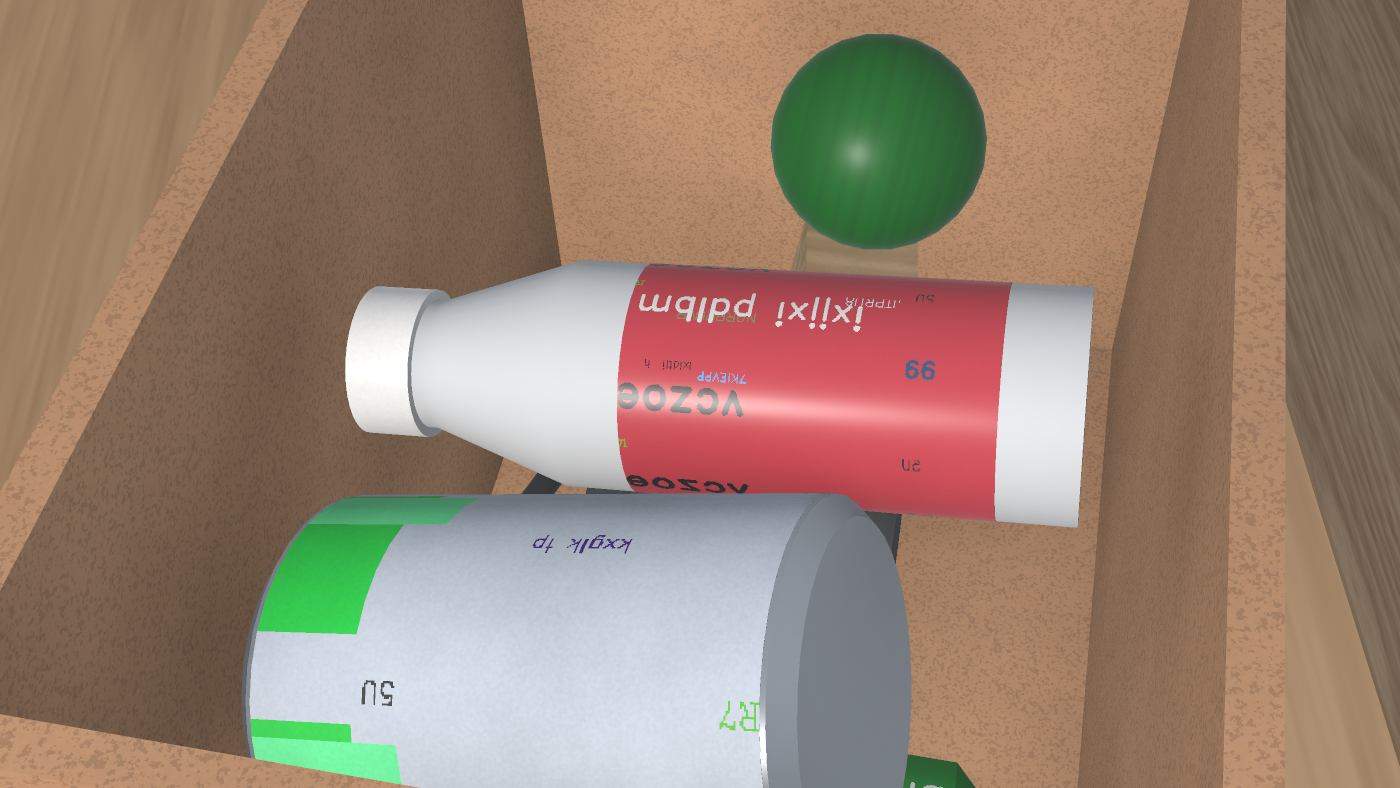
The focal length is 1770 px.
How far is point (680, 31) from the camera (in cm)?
50.4
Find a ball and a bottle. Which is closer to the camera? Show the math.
Ball: at (878, 141), depth ≈ 44.1 cm
Bottle: at (748, 383), depth ≈ 32.2 cm
Comparison: 32.2 < 44.1
Closer: bottle
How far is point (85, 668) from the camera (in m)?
0.302
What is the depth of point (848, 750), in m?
0.311
